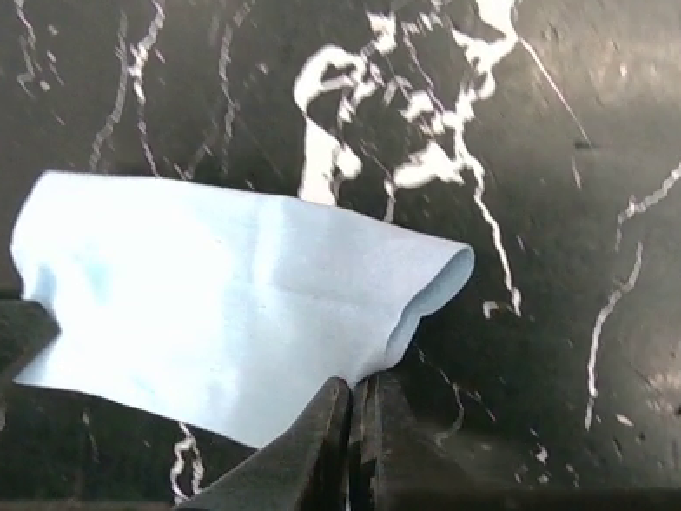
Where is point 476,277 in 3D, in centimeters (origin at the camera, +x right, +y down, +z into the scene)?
(3.9, 0.6, 19.2)

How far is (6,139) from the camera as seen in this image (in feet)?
0.759

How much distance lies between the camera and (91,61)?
0.218m

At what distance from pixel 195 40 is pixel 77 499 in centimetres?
16.3

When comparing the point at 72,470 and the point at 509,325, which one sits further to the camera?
the point at 72,470

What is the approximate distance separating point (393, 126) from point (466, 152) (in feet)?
0.071

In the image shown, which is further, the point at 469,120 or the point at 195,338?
the point at 469,120

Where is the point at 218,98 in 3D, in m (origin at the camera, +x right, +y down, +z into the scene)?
(-0.035, -0.046, 0.208)

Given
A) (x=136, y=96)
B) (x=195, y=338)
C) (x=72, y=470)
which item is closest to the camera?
(x=195, y=338)

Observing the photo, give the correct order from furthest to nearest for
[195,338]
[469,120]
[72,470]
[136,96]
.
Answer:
[72,470], [136,96], [469,120], [195,338]

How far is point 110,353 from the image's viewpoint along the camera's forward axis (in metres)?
0.173

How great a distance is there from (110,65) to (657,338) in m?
0.179

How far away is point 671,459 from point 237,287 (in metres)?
0.129

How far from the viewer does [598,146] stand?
0.583ft

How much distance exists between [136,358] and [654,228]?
5.40 inches

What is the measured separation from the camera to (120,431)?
23.5 centimetres

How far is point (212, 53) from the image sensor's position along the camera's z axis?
20.6 cm

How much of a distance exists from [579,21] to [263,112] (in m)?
0.090

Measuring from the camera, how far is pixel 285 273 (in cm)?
15.5

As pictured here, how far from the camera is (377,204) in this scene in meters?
0.198

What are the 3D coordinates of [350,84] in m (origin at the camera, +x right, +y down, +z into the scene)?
(0.003, -0.047, 0.195)

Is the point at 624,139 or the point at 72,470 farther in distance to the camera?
the point at 72,470

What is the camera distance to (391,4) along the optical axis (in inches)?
7.44
